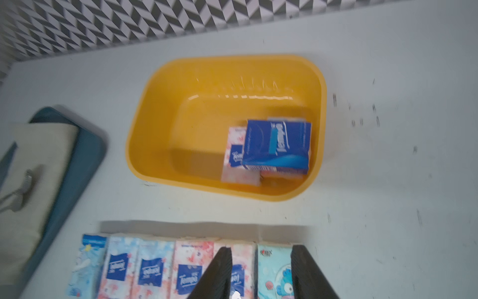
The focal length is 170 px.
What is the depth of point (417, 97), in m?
0.226
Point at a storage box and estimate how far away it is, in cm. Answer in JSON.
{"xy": [144, 129], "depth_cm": 23.4}
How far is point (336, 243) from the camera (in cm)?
19.9
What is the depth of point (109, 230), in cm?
26.3
